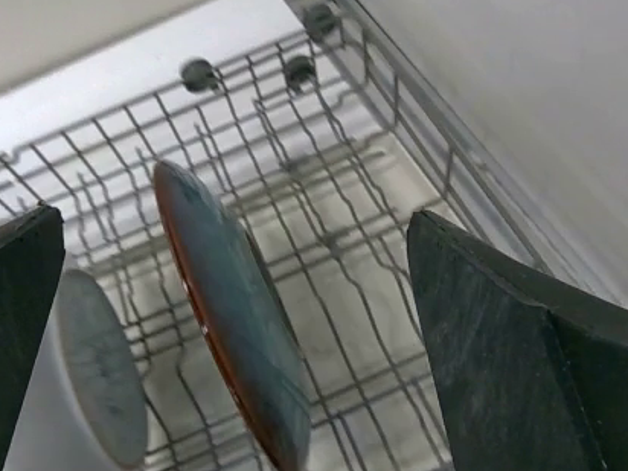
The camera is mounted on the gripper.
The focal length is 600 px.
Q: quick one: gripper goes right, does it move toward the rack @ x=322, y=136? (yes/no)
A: Yes
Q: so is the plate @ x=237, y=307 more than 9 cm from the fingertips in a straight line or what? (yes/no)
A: Yes
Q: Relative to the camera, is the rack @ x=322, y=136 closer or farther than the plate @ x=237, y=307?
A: Farther
